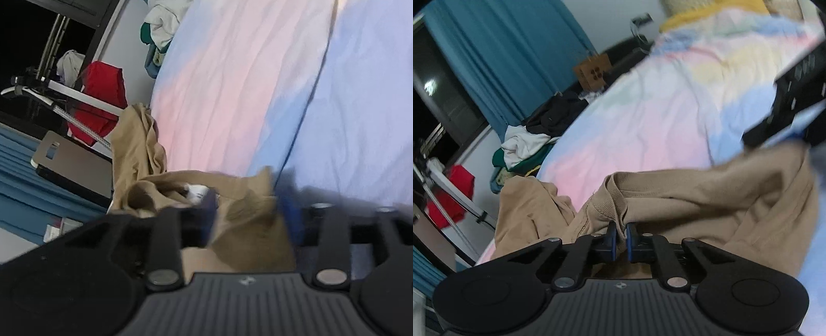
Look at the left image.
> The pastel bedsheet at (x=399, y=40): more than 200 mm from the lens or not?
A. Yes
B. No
B
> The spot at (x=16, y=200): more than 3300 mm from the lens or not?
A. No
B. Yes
A
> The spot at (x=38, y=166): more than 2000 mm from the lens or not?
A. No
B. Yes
A
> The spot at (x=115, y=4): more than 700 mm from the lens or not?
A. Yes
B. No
A
